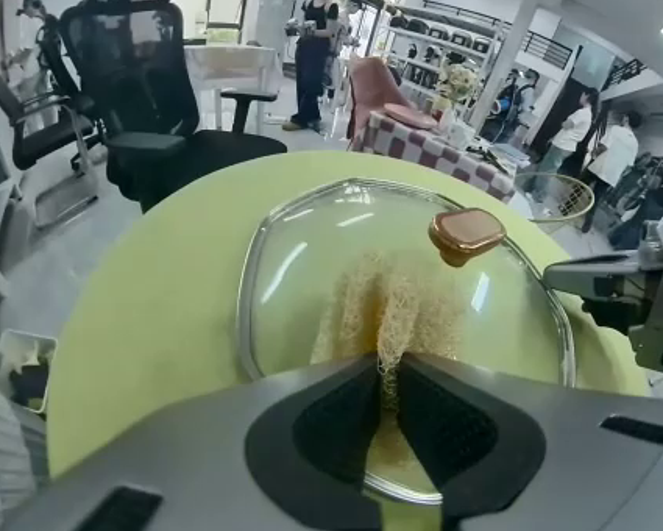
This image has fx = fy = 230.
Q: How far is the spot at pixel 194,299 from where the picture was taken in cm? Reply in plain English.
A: From the viewpoint of this photo, the spot at pixel 194,299 is 15.7 centimeters away.
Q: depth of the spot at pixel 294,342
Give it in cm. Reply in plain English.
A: The scene depth at the spot at pixel 294,342 is 15.2 centimeters.
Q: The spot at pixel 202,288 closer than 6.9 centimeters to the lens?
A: Nope
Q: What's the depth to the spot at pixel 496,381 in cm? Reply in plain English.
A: The depth of the spot at pixel 496,381 is 6.6 centimeters.
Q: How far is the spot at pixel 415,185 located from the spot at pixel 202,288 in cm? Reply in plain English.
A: Between the spot at pixel 415,185 and the spot at pixel 202,288, the distance is 29.0 centimeters.
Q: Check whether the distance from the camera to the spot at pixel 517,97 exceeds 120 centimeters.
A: Yep
